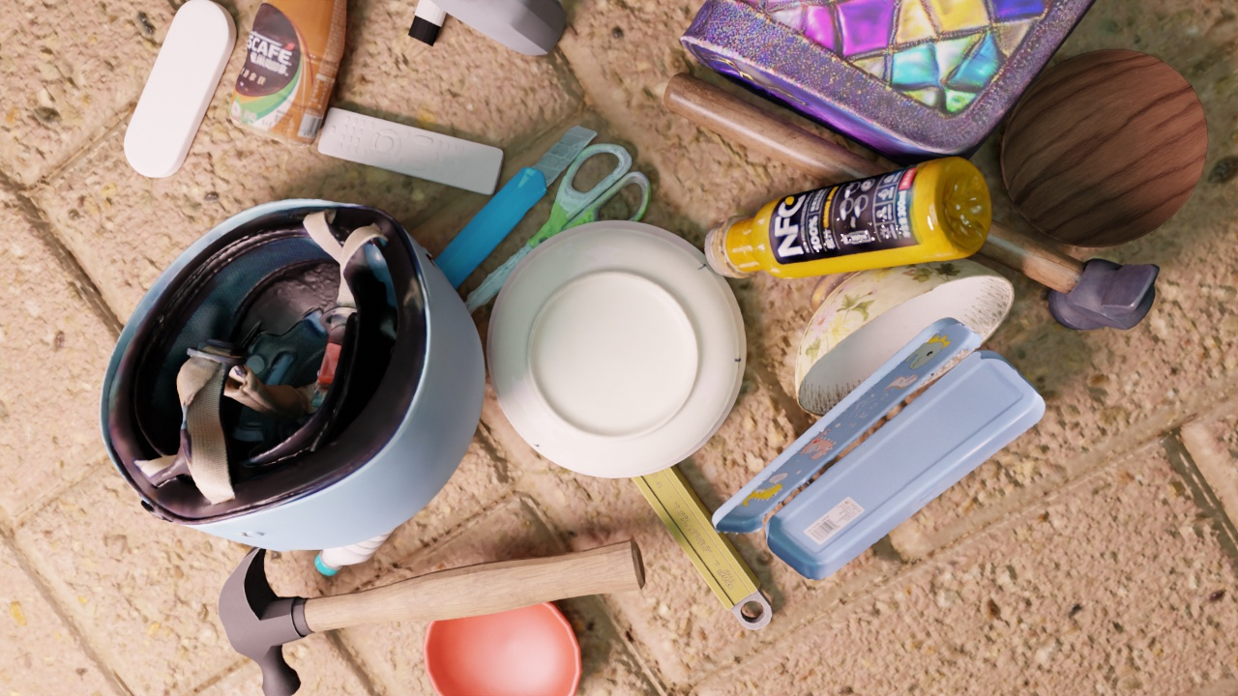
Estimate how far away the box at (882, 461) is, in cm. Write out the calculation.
Edge pixels: (774, 553), (1002, 358)
Real size parallel to the image plane ≈ 19.9 cm
Apparent size = √((1002 − 774)² + (553 − 358)²) = 300 px
Focal length ≈ 890 px
Distance = focal length × real size / apparent size = 890 × 19.9 / 300 = 59.0 cm
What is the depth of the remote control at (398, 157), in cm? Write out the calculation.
Edge pixels: (321, 128), (500, 172)
Real size parallel to the image plane ≈ 13.0 cm
Apparent size = √((500 − 321)² + (172 − 128)²) = 184 px
Distance = focal length × real size / apparent size = 890 × 13.0 / 184 = 62.9 cm
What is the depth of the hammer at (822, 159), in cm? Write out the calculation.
Edge pixels: (666, 105), (1152, 305)
Real size parallel to the image plane ≈ 33.0 cm
Apparent size = √((1152 − 666)² + (305 − 105)²) = 526 px
Distance = focal length × real size / apparent size = 890 × 33.0 / 526 = 55.8 cm
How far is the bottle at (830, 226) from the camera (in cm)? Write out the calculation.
Edge pixels: (705, 244), (990, 202)
Real size parallel to the image plane ≈ 17.2 cm
Apparent size = √((990 − 705)² + (244 − 202)²) = 288 px
Distance = focal length × real size / apparent size = 890 × 17.2 / 288 = 53.2 cm
